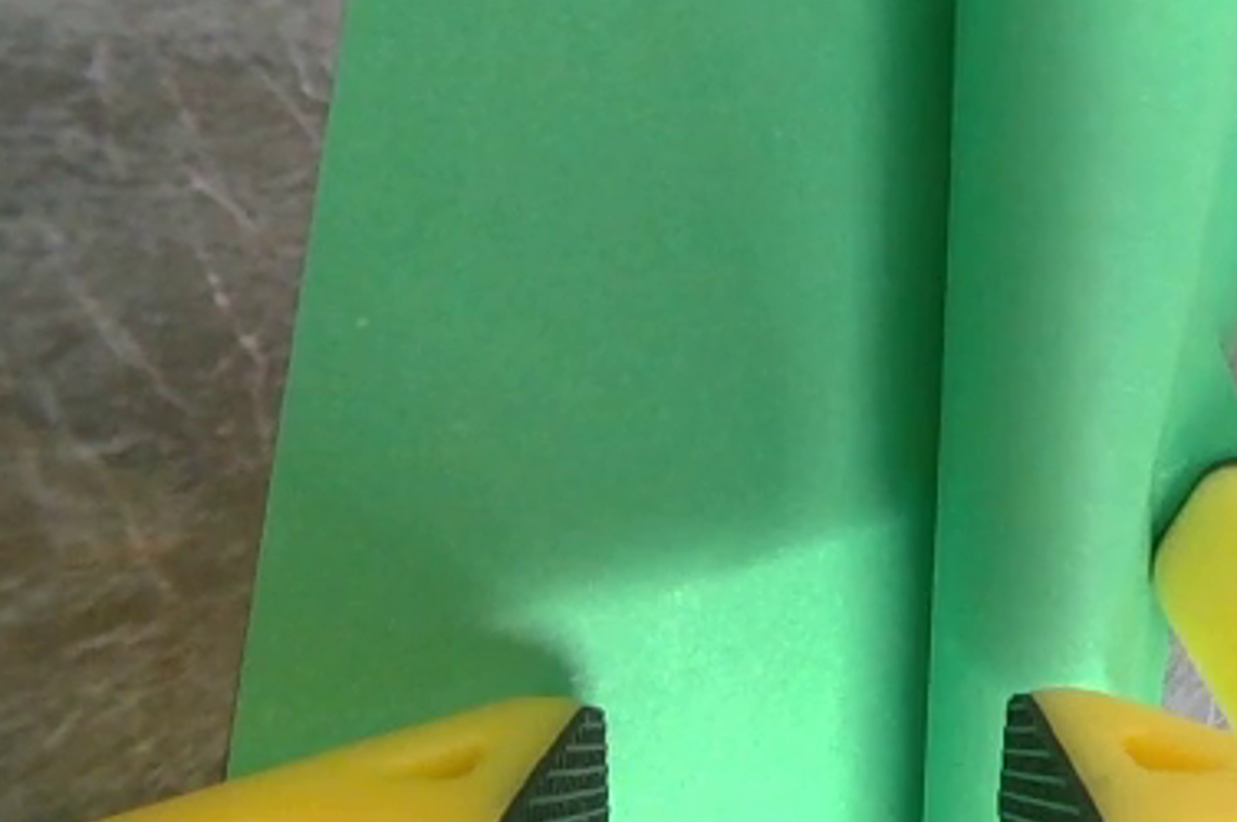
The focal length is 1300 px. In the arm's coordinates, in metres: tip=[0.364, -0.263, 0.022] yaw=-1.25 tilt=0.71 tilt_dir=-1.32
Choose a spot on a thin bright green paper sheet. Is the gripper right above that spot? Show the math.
Thin bright green paper sheet: at (613, 409)
Where the gripper would land: (732, 688)
Error right in the picture ≈ -0.007 m
Error up in the picture ≈ 0.029 m
Picture right, in the arm's axes = (cos(yaw), sin(yaw)) = (cos(-1.25), sin(-1.25)) = (0.315, -0.949)
Picture up, in the arm's axes = (-sin(yaw), cos(yaw)) = (0.949, 0.315)
Move = error right × picture right + error up × picture up = -0.007 × (0.315, -0.949) + 0.029 × (0.949, 0.315) = (0.025, 0.016) m
Goal = tip + move = (0.364, -0.263) + (0.025, 0.016) = (0.389, -0.247) m
Distance to move = √(0.025² + 0.016²) = 0.030 m
Lined up (within 0.02 m)? 0.030 ≥ 0.02, so no
